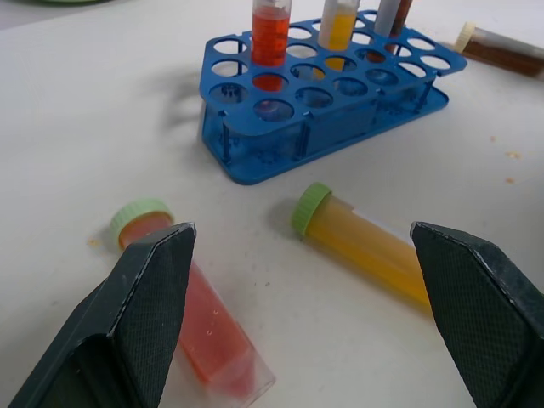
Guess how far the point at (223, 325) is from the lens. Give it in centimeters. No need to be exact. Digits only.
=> 15
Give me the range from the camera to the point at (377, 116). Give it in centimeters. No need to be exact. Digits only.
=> 30
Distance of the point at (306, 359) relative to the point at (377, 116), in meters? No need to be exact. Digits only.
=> 0.22
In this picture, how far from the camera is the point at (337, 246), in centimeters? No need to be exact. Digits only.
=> 20
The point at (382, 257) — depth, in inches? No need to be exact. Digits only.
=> 7
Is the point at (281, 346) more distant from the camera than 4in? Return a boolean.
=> True
